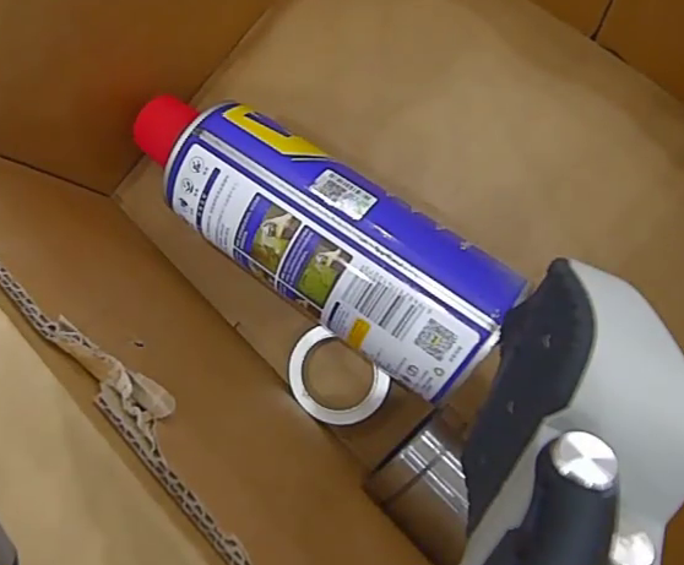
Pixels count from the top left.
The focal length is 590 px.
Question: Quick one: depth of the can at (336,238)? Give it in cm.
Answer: 24

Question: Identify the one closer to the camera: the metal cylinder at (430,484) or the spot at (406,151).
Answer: metal cylinder at (430,484)

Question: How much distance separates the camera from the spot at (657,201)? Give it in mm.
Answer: 277

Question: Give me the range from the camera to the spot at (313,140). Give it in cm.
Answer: 31

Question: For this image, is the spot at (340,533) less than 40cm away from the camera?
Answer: yes

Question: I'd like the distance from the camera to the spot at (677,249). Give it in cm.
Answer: 27

